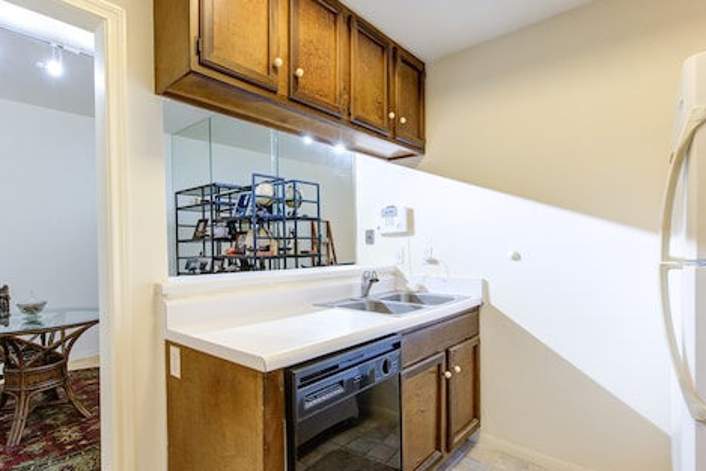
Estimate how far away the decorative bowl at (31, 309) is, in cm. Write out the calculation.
Edges: (16, 306), (46, 304)
True size: about 23.1 cm
Size in the image = sqrt((46 - 16)^2 + (306 - 304)^2) = 30 px
Focal length: about 370 px
Distance from the camera = focal length * true size / size in the image = 370 * 23.1 / 30 = 284.9 cm
